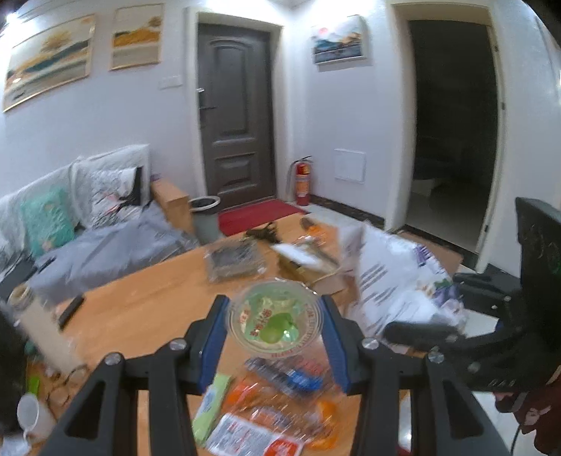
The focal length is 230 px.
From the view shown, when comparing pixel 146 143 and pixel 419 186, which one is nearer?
pixel 146 143

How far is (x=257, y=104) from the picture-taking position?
216.5 centimetres

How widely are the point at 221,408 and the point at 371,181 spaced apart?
6.415 feet

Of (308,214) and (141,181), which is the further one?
(308,214)

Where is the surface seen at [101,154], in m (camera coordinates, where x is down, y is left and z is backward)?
(-0.541, 1.245, -1.202)

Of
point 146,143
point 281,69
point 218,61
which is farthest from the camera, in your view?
point 281,69

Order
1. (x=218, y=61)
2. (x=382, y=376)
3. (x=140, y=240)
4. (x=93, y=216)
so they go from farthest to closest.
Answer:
1. (x=218, y=61)
2. (x=93, y=216)
3. (x=140, y=240)
4. (x=382, y=376)

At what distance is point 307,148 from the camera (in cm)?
231.7

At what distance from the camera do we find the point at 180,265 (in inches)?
25.12

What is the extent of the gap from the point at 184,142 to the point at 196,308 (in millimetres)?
1576

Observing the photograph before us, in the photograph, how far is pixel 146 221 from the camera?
1.21 meters

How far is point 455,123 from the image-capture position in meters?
1.77

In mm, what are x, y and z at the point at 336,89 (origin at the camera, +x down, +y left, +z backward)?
(-1258, -515, -1780)

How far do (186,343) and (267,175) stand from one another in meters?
2.57

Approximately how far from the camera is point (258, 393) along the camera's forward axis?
0.957 ft

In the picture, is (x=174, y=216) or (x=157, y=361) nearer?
(x=157, y=361)

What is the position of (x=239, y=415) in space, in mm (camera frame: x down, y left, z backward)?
(280, 60, -256)

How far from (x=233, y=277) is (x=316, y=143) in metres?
1.96

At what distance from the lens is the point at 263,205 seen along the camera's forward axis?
8.126 ft

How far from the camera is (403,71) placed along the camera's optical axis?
50.51 inches

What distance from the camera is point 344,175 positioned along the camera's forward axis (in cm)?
207.5

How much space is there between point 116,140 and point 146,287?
137.4 centimetres

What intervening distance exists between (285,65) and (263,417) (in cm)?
258.5
